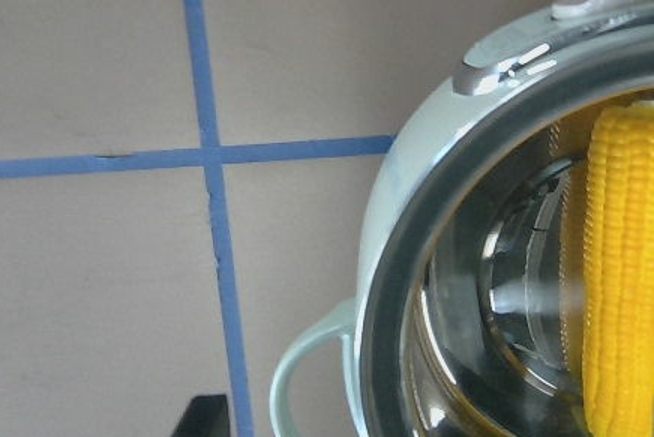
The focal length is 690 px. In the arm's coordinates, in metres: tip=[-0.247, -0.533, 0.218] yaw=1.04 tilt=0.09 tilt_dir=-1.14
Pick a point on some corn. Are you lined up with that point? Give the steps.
Corn: pixel (653, 149)
Going straight down, the gripper lands at: (429, 278)
Gap right in the picture ≈ 0.086 m
Gap up in the picture ≈ 0.040 m
Picture right, in the arm's axes = (cos(yaw), sin(yaw)) = (cos(1.04), sin(1.04)) = (0.506, 0.862)
Picture up, in the arm's axes = (-sin(yaw), cos(yaw)) = (-0.862, 0.506)
Move = gap right × picture right + gap up × picture up = 0.086 × (0.506, 0.862) + 0.040 × (-0.862, 0.506) = (0.009, 0.094) m
Target = tip + move = (-0.247, -0.533) + (0.009, 0.094) = (-0.238, -0.439) m
Distance to move = √(0.009² + 0.094²) = 0.094 m
Lined up (within 0.02 m)? 0.094 ≥ 0.02, so no
